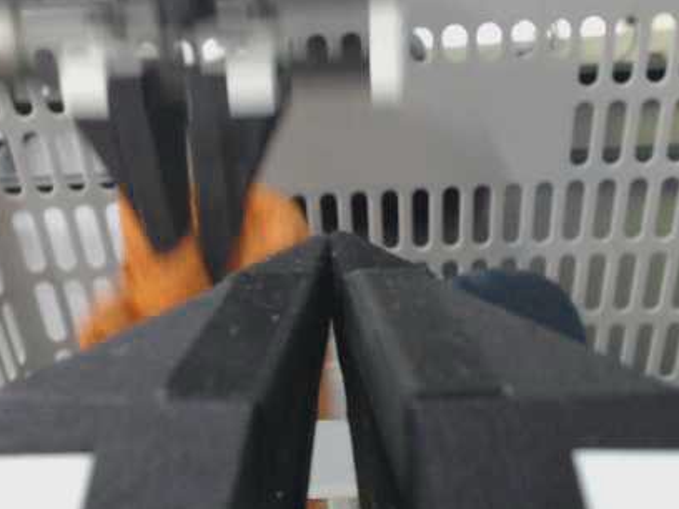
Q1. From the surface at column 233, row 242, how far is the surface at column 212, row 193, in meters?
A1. 0.017 m

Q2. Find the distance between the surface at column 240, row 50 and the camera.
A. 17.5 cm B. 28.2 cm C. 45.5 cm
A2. B

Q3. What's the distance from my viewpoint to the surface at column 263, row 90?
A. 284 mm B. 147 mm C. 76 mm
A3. A

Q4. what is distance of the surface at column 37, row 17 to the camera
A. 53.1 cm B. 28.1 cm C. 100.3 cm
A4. B

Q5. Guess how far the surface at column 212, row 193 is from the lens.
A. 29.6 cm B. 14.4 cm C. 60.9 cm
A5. A

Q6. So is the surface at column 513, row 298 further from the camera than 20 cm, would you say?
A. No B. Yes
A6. B

